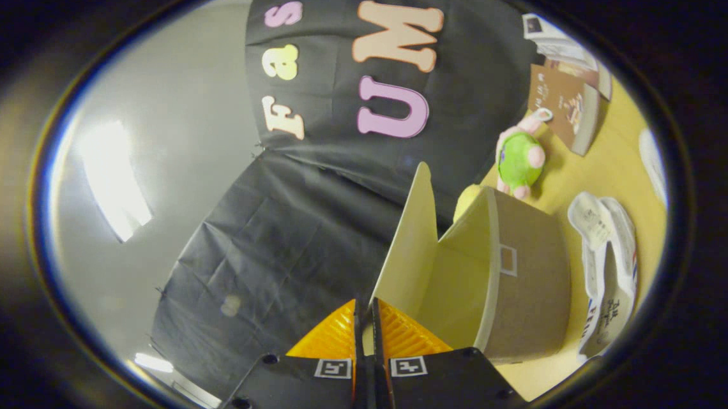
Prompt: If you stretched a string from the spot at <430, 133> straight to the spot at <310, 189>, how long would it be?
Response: approximately 72.3 cm

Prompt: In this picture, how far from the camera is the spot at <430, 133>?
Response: approximately 82.7 cm

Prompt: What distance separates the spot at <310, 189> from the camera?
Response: approximately 116.0 cm

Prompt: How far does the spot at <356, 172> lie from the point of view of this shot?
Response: approximately 119.7 cm

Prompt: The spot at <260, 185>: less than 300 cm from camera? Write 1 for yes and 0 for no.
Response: 1

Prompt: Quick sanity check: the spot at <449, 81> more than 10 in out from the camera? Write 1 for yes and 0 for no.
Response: 1

